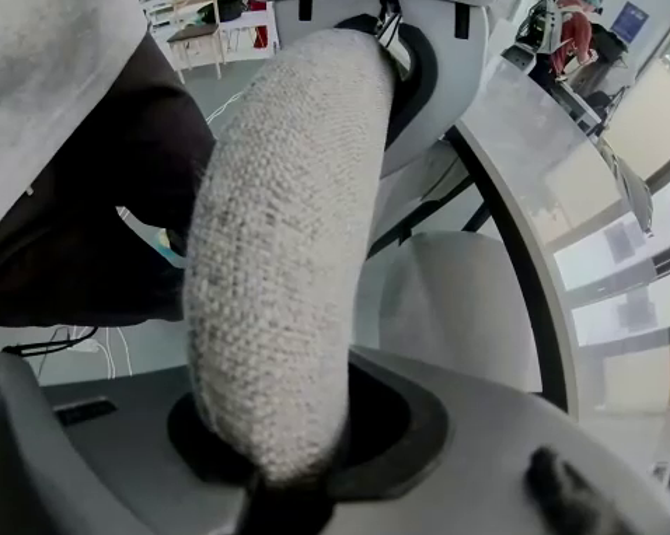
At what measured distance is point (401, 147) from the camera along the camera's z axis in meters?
0.10

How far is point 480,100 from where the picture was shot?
22.1cm

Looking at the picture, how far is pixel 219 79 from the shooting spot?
1197 millimetres

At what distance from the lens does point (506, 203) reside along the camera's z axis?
0.509 feet

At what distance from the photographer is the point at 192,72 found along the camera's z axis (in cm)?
121.2

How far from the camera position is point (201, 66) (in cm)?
124.8
